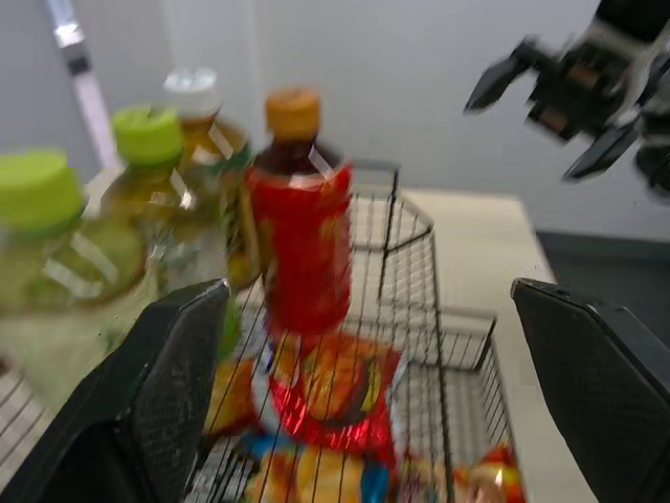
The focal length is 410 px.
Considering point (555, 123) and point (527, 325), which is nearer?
point (527, 325)

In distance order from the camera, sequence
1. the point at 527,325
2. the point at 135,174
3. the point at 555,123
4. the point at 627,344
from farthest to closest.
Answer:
1. the point at 555,123
2. the point at 135,174
3. the point at 527,325
4. the point at 627,344

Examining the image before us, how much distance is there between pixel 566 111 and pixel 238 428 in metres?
0.33

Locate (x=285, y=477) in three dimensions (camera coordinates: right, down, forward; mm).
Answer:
(-36, 155, 281)

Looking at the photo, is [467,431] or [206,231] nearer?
[206,231]

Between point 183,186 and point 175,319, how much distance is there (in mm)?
155

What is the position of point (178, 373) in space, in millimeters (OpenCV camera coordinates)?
(-27, 20, 69)

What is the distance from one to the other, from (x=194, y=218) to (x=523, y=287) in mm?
166

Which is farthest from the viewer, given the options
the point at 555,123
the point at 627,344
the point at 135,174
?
the point at 555,123

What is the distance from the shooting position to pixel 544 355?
0.290 ft

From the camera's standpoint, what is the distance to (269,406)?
0.31 m

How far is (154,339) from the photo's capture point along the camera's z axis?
0.07 metres

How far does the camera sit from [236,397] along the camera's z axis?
0.31m

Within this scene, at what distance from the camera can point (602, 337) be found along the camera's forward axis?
69mm

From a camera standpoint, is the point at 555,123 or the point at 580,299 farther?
the point at 555,123

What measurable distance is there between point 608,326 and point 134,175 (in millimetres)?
207

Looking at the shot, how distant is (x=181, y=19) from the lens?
80.9 cm

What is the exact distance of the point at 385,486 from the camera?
285mm

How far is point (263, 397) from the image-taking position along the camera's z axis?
0.31m

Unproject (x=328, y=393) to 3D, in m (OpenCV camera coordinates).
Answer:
(-0.007, 0.108, 0.313)

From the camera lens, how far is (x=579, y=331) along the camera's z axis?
2.96 inches

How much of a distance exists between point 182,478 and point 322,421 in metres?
0.25

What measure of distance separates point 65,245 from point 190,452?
0.12 meters
